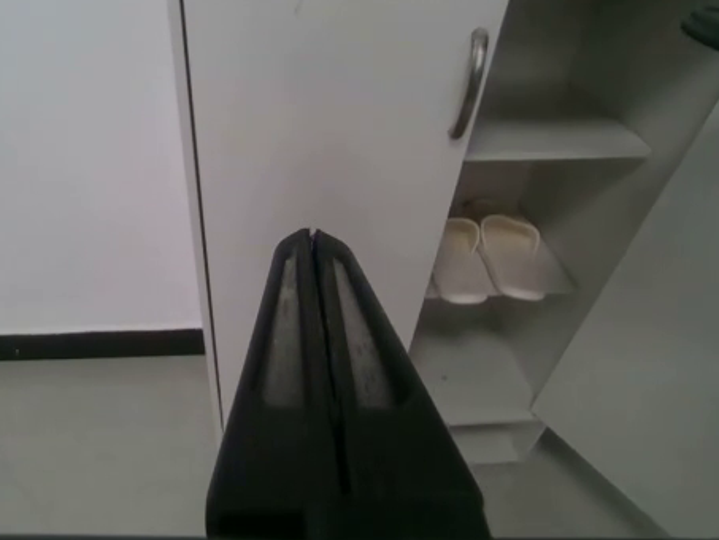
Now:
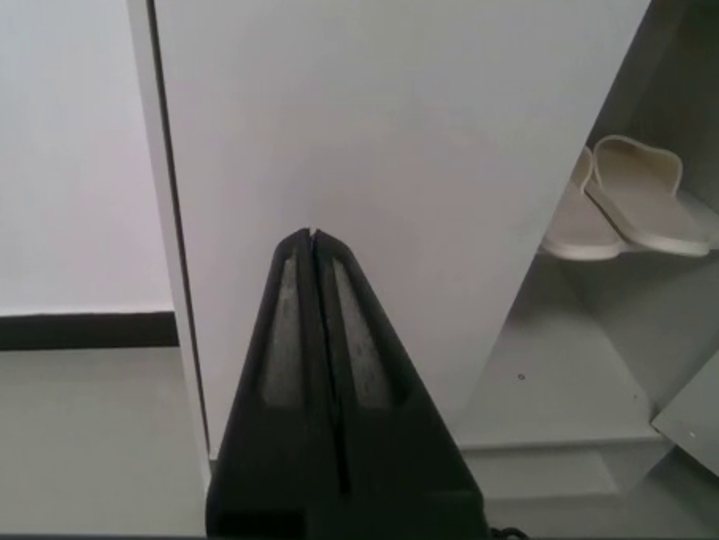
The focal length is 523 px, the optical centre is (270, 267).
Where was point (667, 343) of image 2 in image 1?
[540, 354]
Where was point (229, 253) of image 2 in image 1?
[243, 308]
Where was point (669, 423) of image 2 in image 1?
[540, 409]
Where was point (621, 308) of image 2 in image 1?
[517, 328]
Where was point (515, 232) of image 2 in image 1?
[410, 294]
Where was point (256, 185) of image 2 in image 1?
[259, 274]
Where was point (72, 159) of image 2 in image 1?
[124, 225]
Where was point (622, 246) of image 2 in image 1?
[492, 293]
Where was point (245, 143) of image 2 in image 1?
[253, 255]
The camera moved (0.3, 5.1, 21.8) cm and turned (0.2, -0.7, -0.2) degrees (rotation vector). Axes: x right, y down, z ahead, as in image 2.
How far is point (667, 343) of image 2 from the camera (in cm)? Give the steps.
Match in image 1: (540, 354)
Lens distortion: small
Corrected for the turn = (540, 354) rotated by (-0.2, 0.7, 0.2) degrees = (548, 357)
Shift in x = 548 − 667 = -119 px
Pixels from centre = 548 − 270 = 278 px
Depth = (focal length × move right − pixels from centre × move ahead) ÷ shift = (523 × 0.3 − 278 × 21.8) ÷ (-119) = (156.9 − 6060.4) ÷ (-119) = -5903.5 ÷ (-119) = 49.6 cm
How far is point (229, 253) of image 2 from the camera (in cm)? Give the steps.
Match in image 1: (243, 308)
Lens distortion: small
Corrected for the turn = (243, 308) rotated by (-0.2, 0.7, 0.2) degrees = (249, 310)
Shift in y = 310 − 253 = 57 px
Pixels from centre = 310 − 267 = 43 px
Depth = (focal length × move down − pixels from centre × move ahead) ÷ shift = (523 × 5.1 − 43 × 21.8) ÷ 57 = (2667.3 − 937.4) ÷ 57 = 1729.9 ÷ 57 = 30.3 cm
